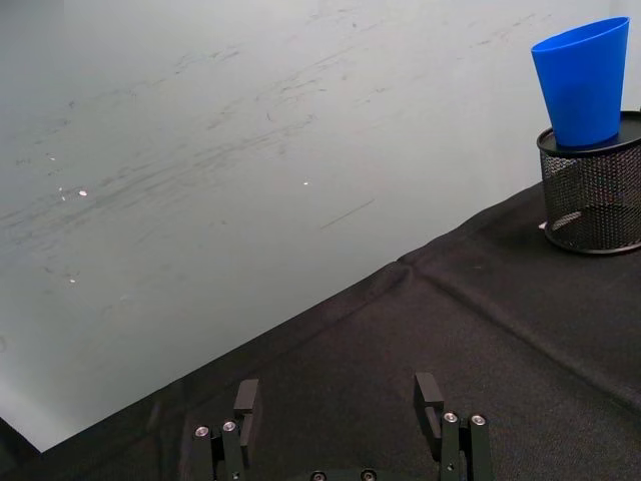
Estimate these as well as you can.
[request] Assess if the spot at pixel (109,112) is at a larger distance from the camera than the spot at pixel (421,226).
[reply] no
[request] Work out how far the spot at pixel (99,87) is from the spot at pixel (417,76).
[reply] About 51.7 centimeters.
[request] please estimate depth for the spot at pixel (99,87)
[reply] It's about 55.2 centimeters away.
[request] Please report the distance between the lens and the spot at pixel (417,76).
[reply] I'd say 71.1 centimeters.
